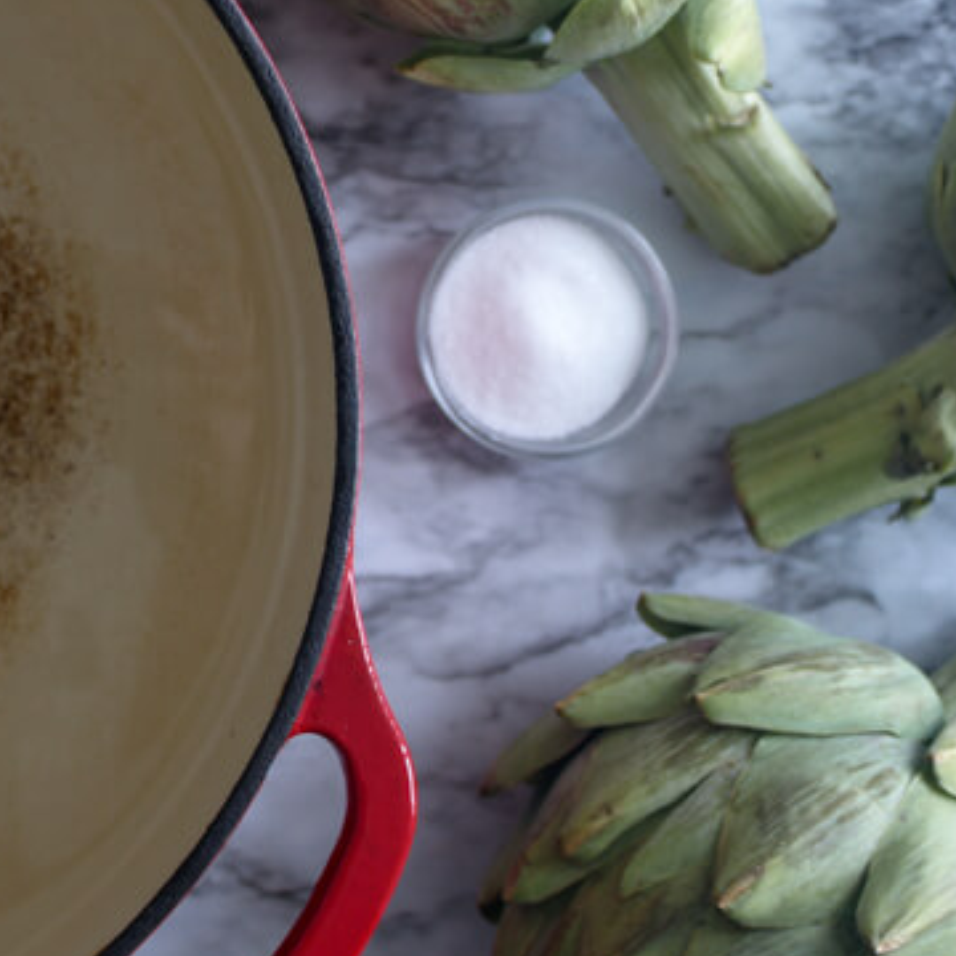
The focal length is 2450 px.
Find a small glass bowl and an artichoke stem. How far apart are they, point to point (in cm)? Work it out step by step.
Small glass bowl: at (651, 351), depth ≈ 54.6 cm
Artichoke stem: at (720, 123), depth ≈ 52.7 cm
Offset across the image ≈ 5.0 cm
Depth offset = 54.6 - 52.7 = 1.9 cm
Total distance = sqrt(offset across the image^2 + depth offset^2) = sqrt(5.0^2 + 1.9^2) = 5.3 cm
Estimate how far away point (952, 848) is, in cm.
49.8
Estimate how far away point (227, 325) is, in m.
0.51
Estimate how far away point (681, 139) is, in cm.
53.1
